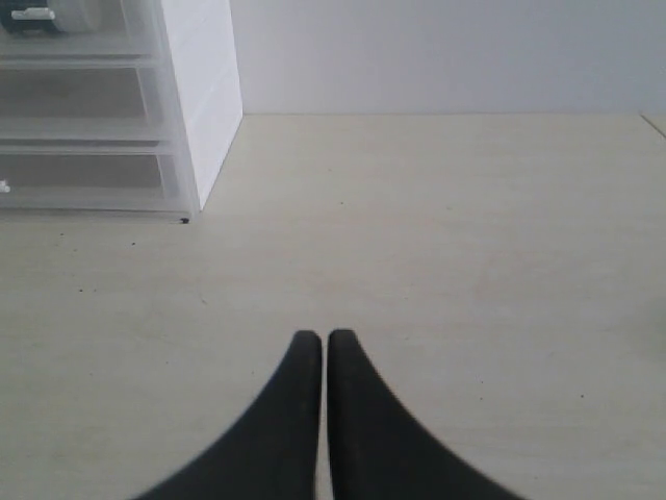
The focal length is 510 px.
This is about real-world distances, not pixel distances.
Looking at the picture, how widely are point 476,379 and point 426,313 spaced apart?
0.207 feet

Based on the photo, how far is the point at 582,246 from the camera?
0.44 meters

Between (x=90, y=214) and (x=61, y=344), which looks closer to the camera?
(x=61, y=344)

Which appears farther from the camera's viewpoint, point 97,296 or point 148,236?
point 148,236

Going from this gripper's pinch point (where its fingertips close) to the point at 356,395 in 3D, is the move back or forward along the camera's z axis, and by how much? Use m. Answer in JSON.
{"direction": "back", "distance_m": 0.033}

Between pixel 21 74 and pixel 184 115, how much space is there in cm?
12.8

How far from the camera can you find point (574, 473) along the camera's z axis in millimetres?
276

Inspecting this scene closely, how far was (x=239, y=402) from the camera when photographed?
316 millimetres

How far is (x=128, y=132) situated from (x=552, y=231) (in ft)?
1.24

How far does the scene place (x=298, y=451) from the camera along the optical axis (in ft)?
0.23

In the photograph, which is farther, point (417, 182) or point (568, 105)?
point (568, 105)

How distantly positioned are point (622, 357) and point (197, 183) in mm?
365

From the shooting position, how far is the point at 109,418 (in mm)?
310

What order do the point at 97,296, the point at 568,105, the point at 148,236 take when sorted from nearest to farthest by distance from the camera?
1. the point at 97,296
2. the point at 148,236
3. the point at 568,105

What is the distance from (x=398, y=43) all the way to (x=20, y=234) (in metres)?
0.45

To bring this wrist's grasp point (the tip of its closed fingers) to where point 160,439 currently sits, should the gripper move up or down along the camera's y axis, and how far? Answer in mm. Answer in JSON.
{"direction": "down", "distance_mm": 89}

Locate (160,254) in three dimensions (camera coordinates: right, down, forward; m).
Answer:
(-0.146, 0.022, 0.439)

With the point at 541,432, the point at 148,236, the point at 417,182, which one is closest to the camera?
the point at 541,432

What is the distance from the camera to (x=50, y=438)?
30.0 centimetres

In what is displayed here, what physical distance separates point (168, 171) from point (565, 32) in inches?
18.64

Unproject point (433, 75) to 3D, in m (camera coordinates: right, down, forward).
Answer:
(0.126, -0.189, 0.636)

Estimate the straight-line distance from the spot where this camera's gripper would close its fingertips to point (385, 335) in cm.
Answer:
24.4

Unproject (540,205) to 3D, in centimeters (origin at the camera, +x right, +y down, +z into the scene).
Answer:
(19.8, -2.2, 48.9)

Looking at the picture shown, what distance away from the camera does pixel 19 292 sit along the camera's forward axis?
403mm

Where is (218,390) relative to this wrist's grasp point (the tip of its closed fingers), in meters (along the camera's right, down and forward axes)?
(-0.071, 0.070, 0.204)

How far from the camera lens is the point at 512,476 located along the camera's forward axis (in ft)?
0.90

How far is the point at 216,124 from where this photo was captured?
1.783 ft
